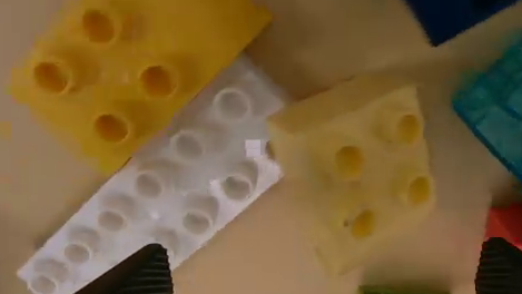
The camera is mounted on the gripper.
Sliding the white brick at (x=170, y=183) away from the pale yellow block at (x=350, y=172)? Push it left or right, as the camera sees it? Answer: Left
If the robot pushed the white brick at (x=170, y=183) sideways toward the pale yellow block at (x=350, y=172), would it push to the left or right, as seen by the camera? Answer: Right
